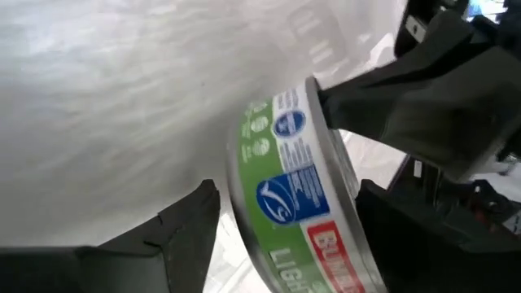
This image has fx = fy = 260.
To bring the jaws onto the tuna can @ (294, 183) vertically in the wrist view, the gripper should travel 0.7 in up.
